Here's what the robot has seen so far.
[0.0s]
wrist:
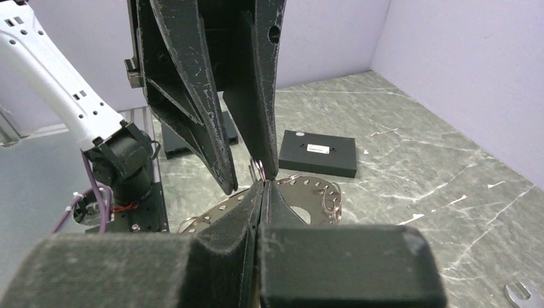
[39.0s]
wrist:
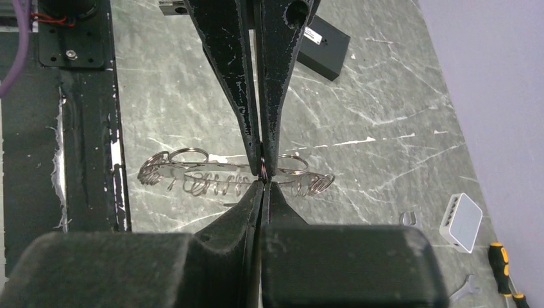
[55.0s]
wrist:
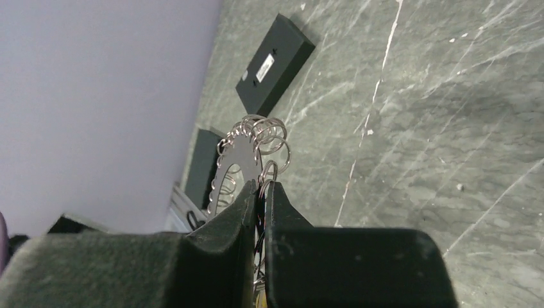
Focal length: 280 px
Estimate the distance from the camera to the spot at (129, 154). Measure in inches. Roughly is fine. 26 in
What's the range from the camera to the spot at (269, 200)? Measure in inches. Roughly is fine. 4 in
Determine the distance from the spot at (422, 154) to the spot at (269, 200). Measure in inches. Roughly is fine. 9 in
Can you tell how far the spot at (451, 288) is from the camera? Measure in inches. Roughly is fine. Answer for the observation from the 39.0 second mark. 21 in
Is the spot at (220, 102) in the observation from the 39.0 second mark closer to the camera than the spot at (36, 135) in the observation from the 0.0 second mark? Yes
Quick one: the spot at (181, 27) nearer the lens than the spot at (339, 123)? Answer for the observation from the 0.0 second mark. Yes
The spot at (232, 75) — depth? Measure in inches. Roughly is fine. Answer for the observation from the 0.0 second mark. 7 in
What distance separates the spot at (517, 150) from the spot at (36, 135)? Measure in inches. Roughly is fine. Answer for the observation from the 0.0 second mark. 42 in
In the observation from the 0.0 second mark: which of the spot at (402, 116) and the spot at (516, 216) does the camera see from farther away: The spot at (402, 116)
